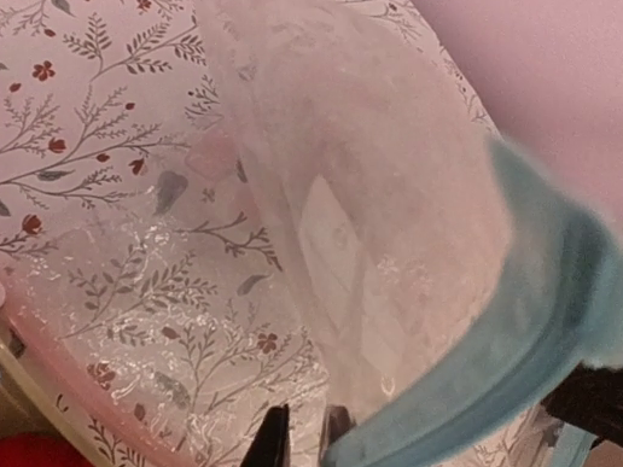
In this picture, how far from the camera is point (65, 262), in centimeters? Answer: 20.3 cm from the camera.
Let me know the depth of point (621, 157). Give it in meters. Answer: Roughly 0.455 m.
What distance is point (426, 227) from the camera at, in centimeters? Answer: 35.9 cm from the camera.
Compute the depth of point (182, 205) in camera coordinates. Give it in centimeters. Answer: It's 25.3 cm away.
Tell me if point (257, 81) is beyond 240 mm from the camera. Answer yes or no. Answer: yes
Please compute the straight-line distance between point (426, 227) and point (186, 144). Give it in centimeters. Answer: Approximately 21.7 cm.
